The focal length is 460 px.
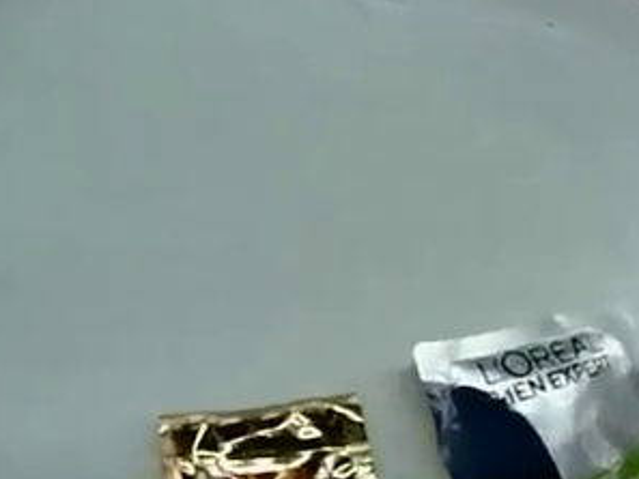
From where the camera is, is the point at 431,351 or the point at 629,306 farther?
the point at 629,306

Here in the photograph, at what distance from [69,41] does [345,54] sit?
0.204m

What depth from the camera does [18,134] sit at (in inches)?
8.31

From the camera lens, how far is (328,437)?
13.0 cm

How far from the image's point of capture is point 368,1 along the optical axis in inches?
14.45

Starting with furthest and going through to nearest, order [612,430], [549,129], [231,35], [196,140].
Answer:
1. [231,35]
2. [549,129]
3. [196,140]
4. [612,430]

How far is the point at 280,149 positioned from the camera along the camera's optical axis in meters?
0.213

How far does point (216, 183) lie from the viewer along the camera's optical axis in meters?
0.194

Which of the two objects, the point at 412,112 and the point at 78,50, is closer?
the point at 412,112

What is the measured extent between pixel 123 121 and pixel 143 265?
0.328 ft

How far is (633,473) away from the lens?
0.125 metres

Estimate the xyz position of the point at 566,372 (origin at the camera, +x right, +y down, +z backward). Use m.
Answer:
(0.095, 0.046, -0.150)

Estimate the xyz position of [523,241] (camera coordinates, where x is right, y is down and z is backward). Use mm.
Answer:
(94, -2, -195)

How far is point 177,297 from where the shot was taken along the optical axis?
6.12 inches

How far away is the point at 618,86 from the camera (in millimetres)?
361

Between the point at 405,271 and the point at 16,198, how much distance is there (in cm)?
17.8

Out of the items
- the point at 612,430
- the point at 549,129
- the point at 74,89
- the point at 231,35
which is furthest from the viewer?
the point at 231,35

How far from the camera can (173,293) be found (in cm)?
15.6

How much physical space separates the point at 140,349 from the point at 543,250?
17.5cm

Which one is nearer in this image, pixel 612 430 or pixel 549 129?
pixel 612 430

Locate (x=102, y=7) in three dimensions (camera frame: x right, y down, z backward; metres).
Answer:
(-0.181, -0.215, -0.333)

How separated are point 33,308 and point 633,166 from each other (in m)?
0.360

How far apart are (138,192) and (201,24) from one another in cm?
18.3
